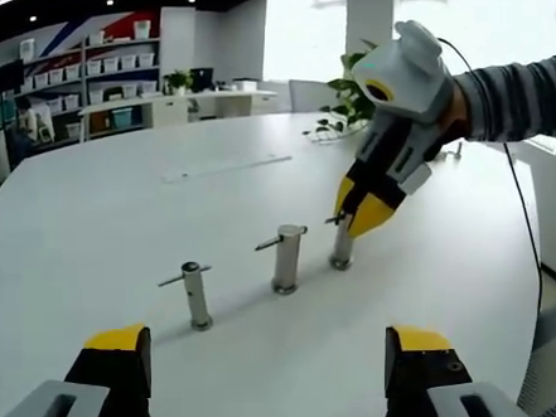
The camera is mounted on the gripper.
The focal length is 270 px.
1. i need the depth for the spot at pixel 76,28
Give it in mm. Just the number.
3035
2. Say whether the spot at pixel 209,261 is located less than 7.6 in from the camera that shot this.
no
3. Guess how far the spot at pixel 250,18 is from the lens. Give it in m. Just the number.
3.97
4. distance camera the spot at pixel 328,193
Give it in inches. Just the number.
18
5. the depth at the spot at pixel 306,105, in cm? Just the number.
164
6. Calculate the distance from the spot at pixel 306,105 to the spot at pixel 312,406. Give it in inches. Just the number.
67
